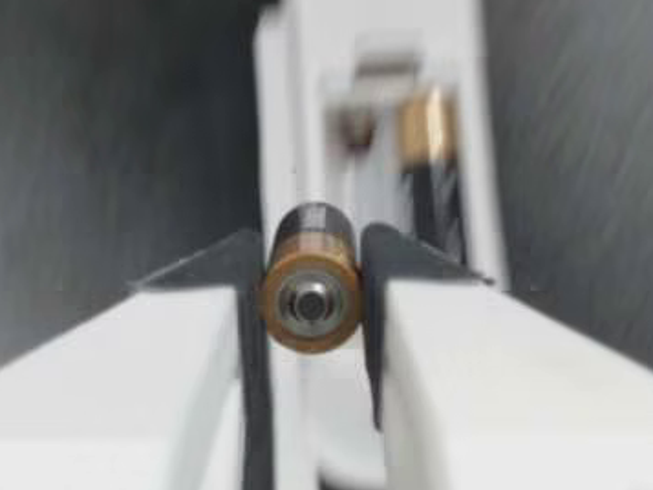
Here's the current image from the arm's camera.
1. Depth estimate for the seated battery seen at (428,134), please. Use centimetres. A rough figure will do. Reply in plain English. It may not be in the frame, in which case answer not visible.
Somewhere near 26 cm.
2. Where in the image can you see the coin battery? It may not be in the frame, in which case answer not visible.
not visible
